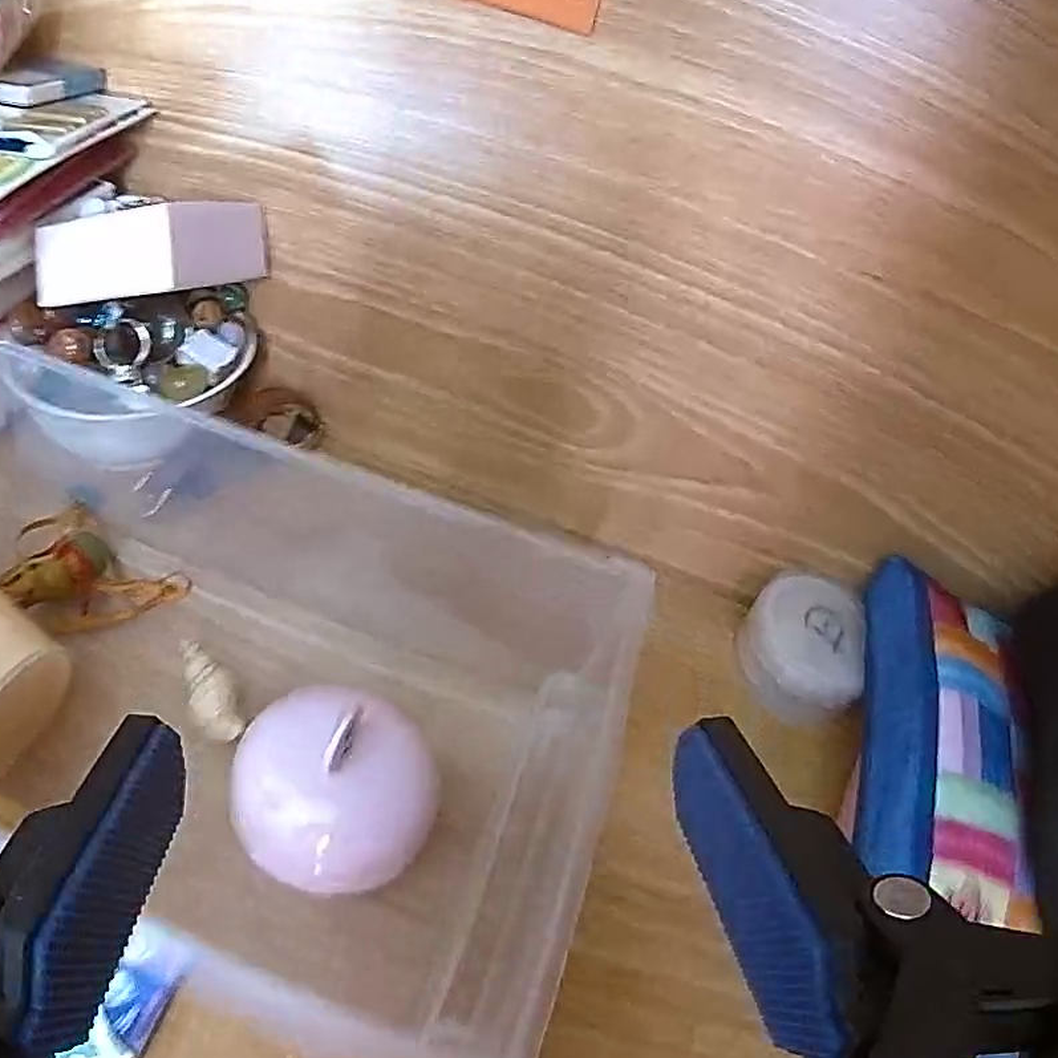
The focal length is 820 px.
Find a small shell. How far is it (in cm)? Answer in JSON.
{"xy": [209, 686], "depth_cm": 26.5}
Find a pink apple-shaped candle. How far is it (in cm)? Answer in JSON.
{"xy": [335, 789], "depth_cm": 21.7}
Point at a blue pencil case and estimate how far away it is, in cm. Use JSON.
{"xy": [949, 746], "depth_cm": 23.4}
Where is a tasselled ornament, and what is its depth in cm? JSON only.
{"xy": [80, 570], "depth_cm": 28.6}
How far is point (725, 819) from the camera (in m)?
0.091
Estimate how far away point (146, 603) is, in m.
0.300
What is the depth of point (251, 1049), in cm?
19.7
